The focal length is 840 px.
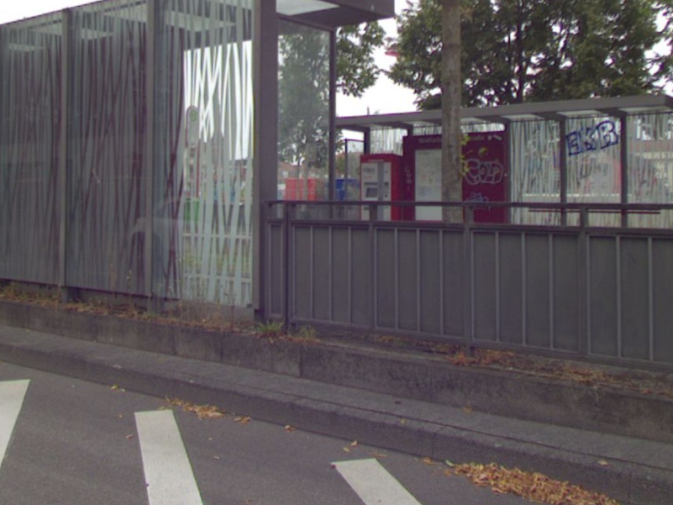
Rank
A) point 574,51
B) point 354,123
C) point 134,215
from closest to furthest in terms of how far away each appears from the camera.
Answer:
1. point 134,215
2. point 354,123
3. point 574,51

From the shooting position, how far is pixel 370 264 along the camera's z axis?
564cm

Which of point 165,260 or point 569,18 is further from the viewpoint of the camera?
point 569,18

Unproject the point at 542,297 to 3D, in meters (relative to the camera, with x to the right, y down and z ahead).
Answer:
(1.17, 0.24, 5.00)

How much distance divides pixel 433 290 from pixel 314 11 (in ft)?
11.7

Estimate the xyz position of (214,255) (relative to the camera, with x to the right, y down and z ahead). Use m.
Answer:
(-0.96, 0.02, 6.55)

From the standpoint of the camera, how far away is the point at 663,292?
181 inches

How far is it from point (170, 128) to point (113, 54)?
1.15 m

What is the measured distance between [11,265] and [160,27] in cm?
310

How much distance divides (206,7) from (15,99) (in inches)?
101

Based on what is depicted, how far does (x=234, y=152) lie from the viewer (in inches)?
248

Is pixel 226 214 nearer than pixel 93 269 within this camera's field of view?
Yes

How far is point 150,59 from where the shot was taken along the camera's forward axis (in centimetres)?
675

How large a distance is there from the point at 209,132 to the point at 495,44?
2338cm

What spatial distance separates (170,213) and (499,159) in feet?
40.5

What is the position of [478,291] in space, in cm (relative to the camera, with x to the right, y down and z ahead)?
(84, 22, 519)

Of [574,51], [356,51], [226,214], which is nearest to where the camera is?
[226,214]

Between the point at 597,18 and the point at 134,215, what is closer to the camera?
the point at 134,215

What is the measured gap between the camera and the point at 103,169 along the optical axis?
24.3 ft

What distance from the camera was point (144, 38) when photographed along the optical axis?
7.05 meters

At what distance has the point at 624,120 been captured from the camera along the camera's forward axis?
55.2 ft

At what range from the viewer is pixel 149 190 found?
7.16m

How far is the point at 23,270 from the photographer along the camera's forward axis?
26.5 ft
